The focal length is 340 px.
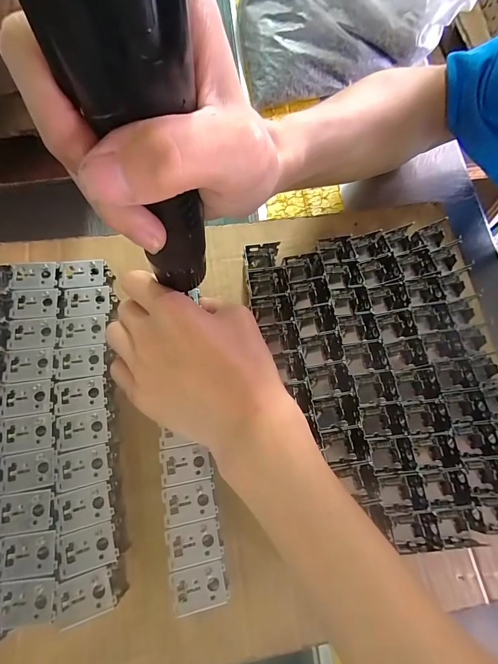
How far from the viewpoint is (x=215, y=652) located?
20.8 centimetres

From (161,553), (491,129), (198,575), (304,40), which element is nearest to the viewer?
(198,575)

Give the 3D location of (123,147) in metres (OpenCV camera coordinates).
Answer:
(-0.037, -0.055, 0.101)

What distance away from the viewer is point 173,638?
21.2 centimetres

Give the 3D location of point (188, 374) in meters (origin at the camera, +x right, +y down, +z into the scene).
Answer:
(-0.034, 0.024, 0.189)

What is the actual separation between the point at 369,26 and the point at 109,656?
1.917 ft

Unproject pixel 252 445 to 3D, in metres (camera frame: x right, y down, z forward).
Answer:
(0.002, 0.060, 0.180)

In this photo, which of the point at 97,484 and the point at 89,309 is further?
the point at 89,309

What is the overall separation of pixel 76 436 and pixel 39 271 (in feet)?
0.412

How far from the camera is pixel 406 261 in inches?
11.10

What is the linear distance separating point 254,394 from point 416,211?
0.251m

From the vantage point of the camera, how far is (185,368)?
0.623 ft

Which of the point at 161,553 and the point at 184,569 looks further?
the point at 161,553

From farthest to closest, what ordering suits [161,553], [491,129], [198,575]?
[491,129] > [161,553] > [198,575]

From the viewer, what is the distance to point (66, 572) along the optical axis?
0.194 m

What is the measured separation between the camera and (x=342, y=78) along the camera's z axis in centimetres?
37.2

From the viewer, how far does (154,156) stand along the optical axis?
3.89 inches

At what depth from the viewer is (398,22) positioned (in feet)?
1.146

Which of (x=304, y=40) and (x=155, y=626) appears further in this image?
(x=304, y=40)

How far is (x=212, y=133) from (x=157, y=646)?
0.279 metres

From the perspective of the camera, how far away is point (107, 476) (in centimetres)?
21.3

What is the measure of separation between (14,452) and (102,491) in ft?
0.202

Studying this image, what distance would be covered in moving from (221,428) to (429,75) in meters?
0.306
